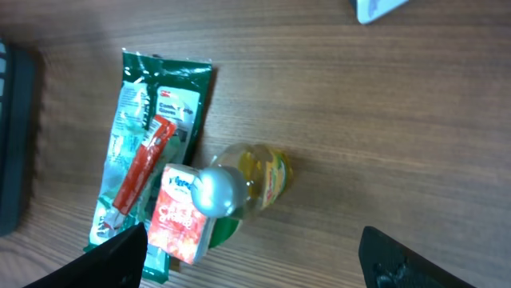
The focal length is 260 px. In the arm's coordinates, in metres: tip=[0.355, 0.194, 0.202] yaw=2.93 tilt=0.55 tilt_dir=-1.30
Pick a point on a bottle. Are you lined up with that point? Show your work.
Bottle: pixel (245, 179)
Where the gripper would land: (303, 183)
Offset right in the image ≈ -0.027 m
Offset up in the image ≈ 0.015 m
Image right, in the arm's axes = (cos(yaw), sin(yaw)) = (cos(2.93), sin(2.93)) = (-0.978, 0.210)
Image up, in the arm's axes = (-sin(yaw), cos(yaw)) = (-0.210, -0.978)
Move = offset right × image right + offset up × image up = -0.027 × (-0.978, 0.210) + 0.015 × (-0.210, -0.978) = (0.023, -0.020) m
New position = tip + move = (0.355, 0.194) + (0.023, -0.020) = (0.378, 0.174) m
Distance to move = √(0.023² + (-0.020)²) = 0.030 m
Lined up (within 0.02 m)? 0.030 ≥ 0.02, so no
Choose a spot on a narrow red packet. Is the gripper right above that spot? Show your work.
Narrow red packet: pixel (180, 233)
Where the gripper would land: (303, 183)
Offset right in the image ≈ -0.096 m
Offset up in the image ≈ -0.036 m
Image right, in the arm's axes = (cos(yaw), sin(yaw)) = (cos(2.93), sin(2.93)) = (-0.978, 0.210)
Image up, in the arm's axes = (-sin(yaw), cos(yaw)) = (-0.210, -0.978)
Move = offset right × image right + offset up × image up = -0.096 × (-0.978, 0.210) + (-0.036) × (-0.210, -0.978) = (0.101, 0.015) m
New position = tip + move = (0.355, 0.194) + (0.101, 0.015) = (0.456, 0.209) m
Distance to move = √(0.101² + 0.015²) = 0.102 m
Lined up (within 0.02 m)? 0.102 ≥ 0.02, so no
